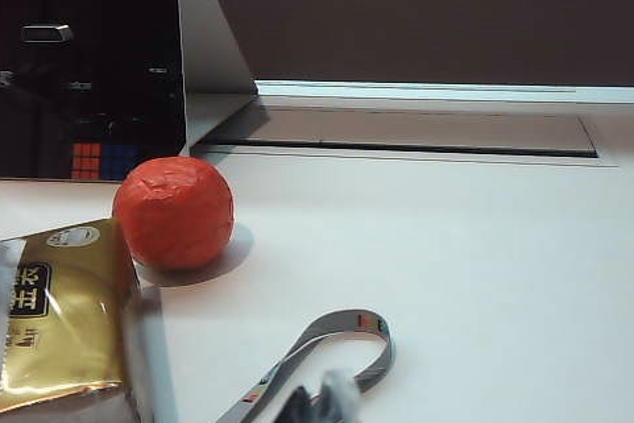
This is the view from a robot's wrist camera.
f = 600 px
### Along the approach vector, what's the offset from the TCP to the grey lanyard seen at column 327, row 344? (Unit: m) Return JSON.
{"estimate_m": 0.166}

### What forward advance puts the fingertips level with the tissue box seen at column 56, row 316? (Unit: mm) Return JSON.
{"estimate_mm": 121}

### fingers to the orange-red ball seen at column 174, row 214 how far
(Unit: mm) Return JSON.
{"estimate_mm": 279}

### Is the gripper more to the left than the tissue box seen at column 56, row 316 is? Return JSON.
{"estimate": false}

